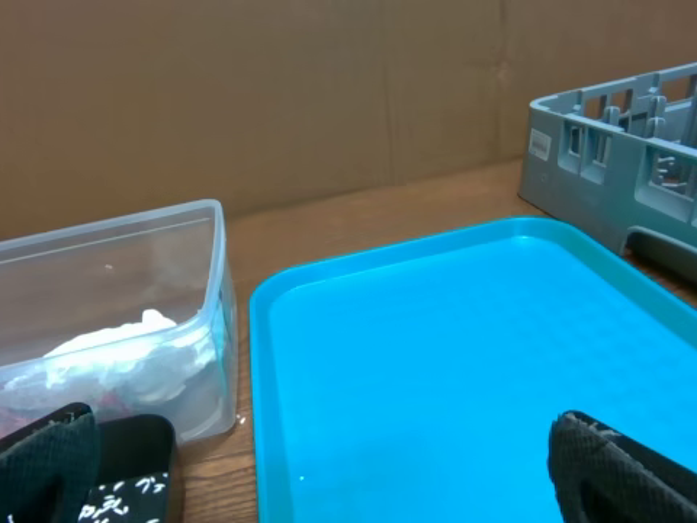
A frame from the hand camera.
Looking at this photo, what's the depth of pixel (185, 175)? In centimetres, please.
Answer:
Approximately 57.8 cm.
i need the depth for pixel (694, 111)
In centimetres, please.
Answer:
53.9 cm or so.
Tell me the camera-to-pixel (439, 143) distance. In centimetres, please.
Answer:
Somewhere near 61.1 cm.
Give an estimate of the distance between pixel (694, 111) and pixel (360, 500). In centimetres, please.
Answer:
Straight line: 55.8 cm.
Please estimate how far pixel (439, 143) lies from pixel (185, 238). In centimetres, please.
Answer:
I'd say 35.6 cm.
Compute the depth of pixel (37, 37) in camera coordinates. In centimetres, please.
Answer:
Estimated at 48.2 cm.
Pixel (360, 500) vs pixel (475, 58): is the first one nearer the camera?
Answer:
yes
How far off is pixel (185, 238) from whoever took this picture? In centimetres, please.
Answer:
The depth is 40.4 cm.
